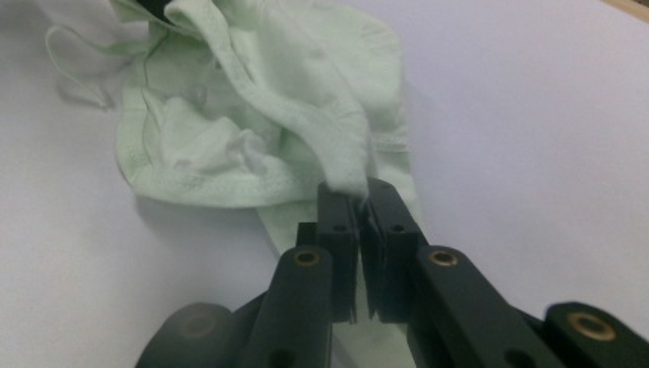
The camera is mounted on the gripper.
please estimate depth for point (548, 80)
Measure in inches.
8.5
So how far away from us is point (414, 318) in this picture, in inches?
2.8
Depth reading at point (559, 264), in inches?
5.4
